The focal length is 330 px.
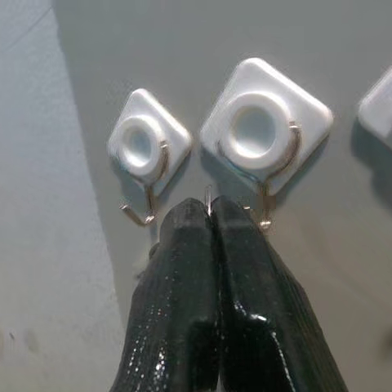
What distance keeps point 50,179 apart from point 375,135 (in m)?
0.22

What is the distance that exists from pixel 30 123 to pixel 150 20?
0.471 ft

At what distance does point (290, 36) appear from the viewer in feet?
0.39

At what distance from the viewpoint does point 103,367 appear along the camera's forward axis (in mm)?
267

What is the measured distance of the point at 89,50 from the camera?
187 millimetres

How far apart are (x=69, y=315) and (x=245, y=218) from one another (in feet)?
0.82

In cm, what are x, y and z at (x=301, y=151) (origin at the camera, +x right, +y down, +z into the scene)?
(3.9, -1.7, 12.4)

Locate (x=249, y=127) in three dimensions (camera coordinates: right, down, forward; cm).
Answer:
(2.0, -2.7, 12.8)

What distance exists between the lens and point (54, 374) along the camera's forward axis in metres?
0.33

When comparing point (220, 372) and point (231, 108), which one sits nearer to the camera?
point (220, 372)

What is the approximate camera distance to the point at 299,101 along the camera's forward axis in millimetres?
116

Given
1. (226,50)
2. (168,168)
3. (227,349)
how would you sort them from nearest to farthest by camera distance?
1. (227,349)
2. (226,50)
3. (168,168)

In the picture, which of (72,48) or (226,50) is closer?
(226,50)

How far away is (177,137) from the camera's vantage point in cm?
15.2

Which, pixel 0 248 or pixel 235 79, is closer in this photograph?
pixel 235 79

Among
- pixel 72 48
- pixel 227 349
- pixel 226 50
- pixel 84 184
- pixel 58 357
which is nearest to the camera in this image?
pixel 227 349

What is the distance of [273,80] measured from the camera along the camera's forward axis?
120 millimetres

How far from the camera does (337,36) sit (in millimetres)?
110

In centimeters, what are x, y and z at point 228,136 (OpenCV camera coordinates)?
(1.3, -2.4, 13.4)

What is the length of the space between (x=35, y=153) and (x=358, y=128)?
23.0 cm

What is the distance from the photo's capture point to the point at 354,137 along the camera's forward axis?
11.3cm

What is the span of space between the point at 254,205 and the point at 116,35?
11.3 centimetres

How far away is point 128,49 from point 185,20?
3.8 cm
